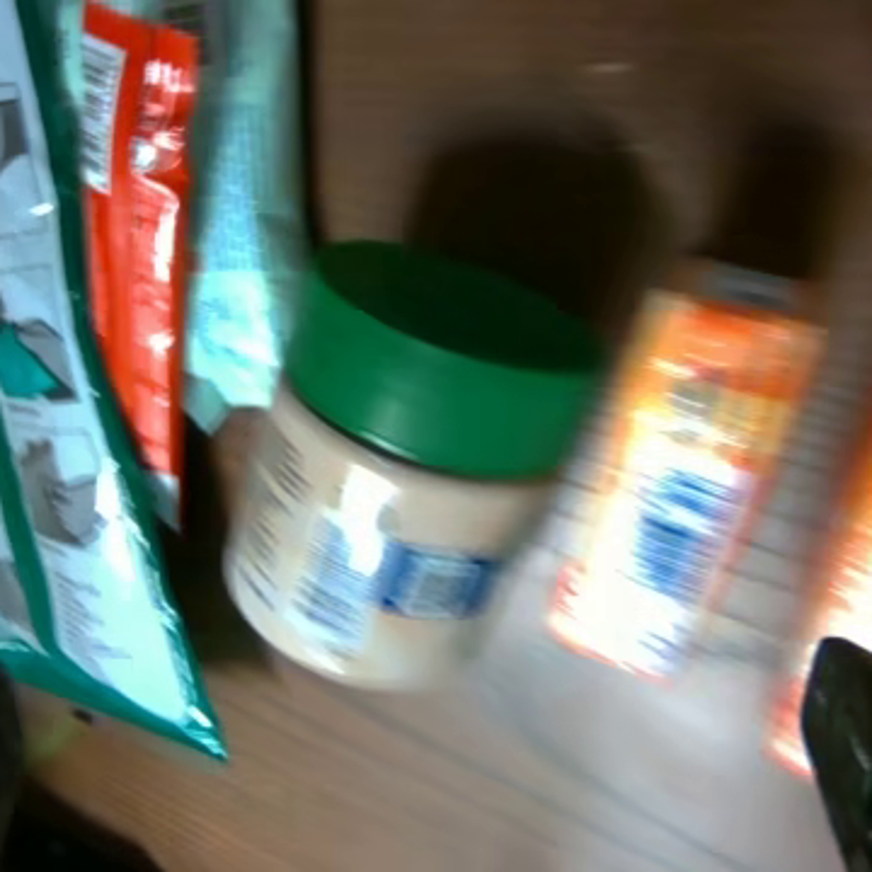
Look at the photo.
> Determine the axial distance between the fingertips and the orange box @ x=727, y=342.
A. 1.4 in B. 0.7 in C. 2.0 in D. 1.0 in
C. 2.0 in
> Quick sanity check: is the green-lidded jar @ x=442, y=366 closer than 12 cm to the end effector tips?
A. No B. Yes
B. Yes
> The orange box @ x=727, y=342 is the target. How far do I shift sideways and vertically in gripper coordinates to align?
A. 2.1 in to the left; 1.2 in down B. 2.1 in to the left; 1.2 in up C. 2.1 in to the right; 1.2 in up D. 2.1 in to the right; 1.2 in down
C. 2.1 in to the right; 1.2 in up
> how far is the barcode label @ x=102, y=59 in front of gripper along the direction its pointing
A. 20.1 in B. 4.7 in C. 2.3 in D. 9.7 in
B. 4.7 in
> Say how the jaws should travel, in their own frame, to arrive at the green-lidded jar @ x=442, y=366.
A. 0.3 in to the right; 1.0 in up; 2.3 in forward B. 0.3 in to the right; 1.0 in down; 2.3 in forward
A. 0.3 in to the right; 1.0 in up; 2.3 in forward
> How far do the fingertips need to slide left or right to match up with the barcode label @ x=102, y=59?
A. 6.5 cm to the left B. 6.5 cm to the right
A. 6.5 cm to the left
